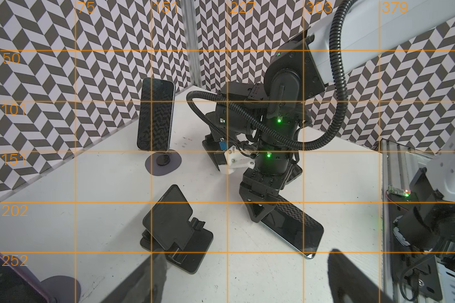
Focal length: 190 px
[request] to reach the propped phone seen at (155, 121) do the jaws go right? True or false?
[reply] false
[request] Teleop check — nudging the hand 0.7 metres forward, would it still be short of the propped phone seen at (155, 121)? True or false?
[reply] false
